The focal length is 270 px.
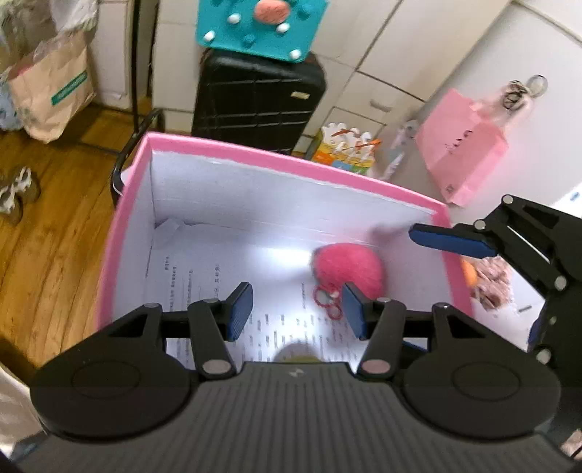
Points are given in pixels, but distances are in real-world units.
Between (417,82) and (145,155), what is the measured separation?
1054mm

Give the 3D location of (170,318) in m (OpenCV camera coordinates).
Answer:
(-0.046, 0.035, 0.089)

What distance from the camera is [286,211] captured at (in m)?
0.179

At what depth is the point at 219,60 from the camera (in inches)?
22.48

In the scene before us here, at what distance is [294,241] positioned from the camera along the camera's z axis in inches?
8.61

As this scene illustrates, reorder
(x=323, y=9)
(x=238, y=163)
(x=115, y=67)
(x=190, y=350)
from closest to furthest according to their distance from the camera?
(x=238, y=163) → (x=190, y=350) → (x=323, y=9) → (x=115, y=67)

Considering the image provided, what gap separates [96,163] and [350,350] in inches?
43.41

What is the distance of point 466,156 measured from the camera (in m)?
0.652

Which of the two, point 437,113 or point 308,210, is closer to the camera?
point 308,210

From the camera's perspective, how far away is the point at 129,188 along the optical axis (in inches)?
3.96

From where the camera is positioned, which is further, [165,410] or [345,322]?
[345,322]

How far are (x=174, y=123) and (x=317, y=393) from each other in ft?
3.820

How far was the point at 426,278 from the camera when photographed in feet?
0.614

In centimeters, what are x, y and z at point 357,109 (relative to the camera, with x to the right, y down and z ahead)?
(25.1, -46.1, 99.8)

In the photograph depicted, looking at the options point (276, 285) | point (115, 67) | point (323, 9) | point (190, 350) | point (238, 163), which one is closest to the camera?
point (238, 163)

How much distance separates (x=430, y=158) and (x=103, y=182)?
1.164 m

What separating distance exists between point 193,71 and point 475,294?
39.11 inches

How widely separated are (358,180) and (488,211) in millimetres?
698

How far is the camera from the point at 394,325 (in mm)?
83

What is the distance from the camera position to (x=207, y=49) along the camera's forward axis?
59.0 cm

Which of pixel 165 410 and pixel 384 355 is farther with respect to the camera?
pixel 384 355

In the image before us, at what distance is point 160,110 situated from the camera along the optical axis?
2.945 ft

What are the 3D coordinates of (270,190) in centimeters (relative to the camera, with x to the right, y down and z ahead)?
(-1.4, -2.0, 15.8)
